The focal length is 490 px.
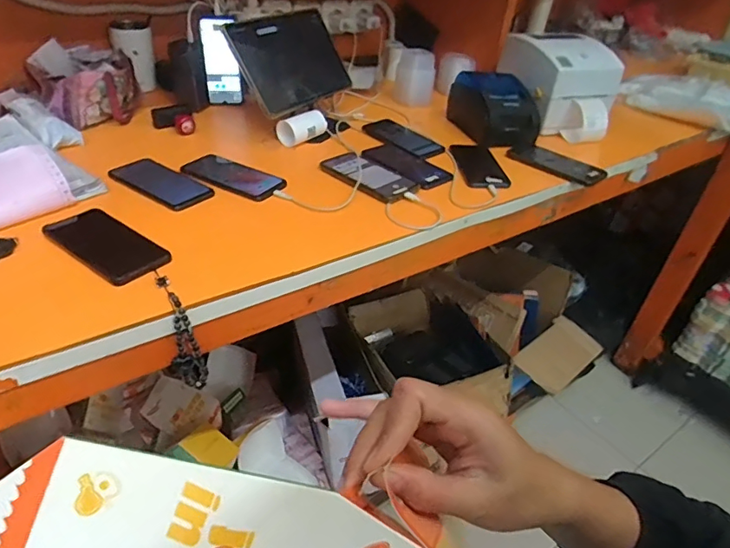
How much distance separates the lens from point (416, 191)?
79.5 cm

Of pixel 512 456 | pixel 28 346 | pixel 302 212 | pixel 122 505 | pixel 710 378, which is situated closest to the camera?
pixel 122 505

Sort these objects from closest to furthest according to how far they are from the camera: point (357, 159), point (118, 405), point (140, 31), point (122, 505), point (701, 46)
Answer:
point (122, 505), point (357, 159), point (140, 31), point (118, 405), point (701, 46)

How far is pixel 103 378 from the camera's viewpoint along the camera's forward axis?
1.767 feet

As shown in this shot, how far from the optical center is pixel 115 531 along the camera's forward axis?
0.593 feet

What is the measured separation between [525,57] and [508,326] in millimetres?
615

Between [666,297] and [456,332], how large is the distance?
70.9 centimetres

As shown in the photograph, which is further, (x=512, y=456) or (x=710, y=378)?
(x=710, y=378)

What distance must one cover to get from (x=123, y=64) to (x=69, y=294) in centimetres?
60.2

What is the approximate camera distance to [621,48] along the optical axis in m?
1.835

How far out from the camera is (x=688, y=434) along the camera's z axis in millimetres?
1357

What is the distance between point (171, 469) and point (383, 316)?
44.84 inches

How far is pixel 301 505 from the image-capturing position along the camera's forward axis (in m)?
0.207

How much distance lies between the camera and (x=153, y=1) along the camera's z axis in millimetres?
1056

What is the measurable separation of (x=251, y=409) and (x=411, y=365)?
0.401 metres

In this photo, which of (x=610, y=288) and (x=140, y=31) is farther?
(x=610, y=288)

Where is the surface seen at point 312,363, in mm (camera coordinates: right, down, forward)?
(-121, 206, 1138)

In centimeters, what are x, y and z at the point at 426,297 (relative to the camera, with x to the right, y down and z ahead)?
(17.2, 6.6, 137.0)

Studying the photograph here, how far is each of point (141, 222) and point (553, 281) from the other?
1.060 metres

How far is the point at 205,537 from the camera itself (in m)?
0.193

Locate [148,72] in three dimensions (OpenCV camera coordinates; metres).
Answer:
(-0.475, -0.442, 1.086)

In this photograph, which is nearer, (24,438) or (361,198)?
(361,198)

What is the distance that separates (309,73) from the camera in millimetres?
1079
